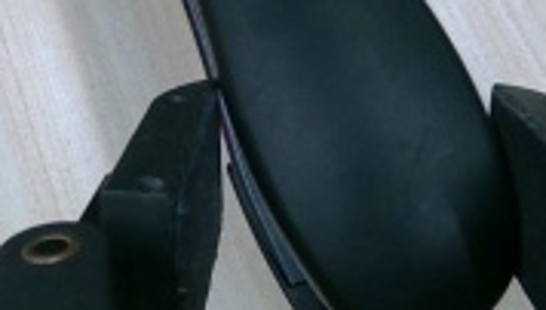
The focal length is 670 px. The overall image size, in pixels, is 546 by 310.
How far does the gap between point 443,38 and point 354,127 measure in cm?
2.2

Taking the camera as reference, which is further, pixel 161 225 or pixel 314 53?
pixel 314 53

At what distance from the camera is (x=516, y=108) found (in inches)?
3.64

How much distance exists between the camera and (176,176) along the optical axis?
7.6cm

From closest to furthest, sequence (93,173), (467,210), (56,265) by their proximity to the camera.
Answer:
(56,265) < (467,210) < (93,173)

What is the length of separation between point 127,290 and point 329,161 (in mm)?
32

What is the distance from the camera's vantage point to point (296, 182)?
0.093 m

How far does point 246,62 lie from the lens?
0.101m

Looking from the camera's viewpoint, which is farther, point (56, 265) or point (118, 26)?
point (118, 26)

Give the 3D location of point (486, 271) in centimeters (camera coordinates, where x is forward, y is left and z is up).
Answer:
(9.0, -2.9, -1.6)

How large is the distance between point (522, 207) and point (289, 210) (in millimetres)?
32

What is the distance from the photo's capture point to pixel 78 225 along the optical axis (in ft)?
0.244

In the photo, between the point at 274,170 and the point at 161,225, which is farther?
the point at 274,170

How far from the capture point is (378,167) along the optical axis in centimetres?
9.1

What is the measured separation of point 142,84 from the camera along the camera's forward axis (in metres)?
0.199

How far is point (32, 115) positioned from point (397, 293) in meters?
0.144

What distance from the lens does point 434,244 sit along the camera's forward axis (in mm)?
90

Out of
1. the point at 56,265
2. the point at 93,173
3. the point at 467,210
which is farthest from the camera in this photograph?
the point at 93,173

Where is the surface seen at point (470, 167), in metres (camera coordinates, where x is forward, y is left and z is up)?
(0.092, -0.027, -0.002)

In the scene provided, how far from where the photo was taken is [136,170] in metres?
0.077

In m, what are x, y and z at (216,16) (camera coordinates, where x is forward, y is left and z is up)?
(0.107, 0.009, 0.022)

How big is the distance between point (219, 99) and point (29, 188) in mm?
112

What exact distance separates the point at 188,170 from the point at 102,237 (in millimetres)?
12
